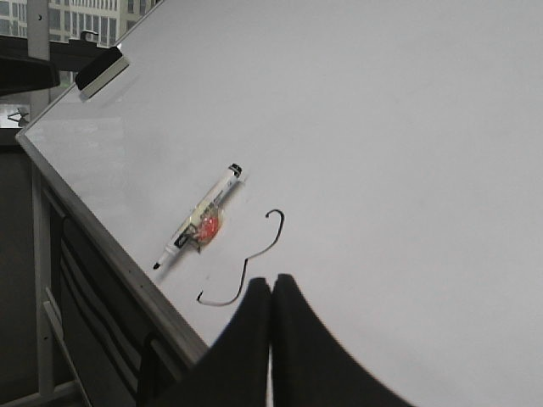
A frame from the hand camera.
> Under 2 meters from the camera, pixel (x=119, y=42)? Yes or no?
yes
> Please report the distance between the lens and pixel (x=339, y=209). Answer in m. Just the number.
0.375
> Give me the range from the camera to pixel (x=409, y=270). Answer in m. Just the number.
0.313
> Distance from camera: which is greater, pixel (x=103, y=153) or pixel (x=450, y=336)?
pixel (x=103, y=153)
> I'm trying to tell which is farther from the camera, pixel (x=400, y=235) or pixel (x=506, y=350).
pixel (x=400, y=235)
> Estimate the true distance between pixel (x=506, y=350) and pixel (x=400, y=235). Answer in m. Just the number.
0.107
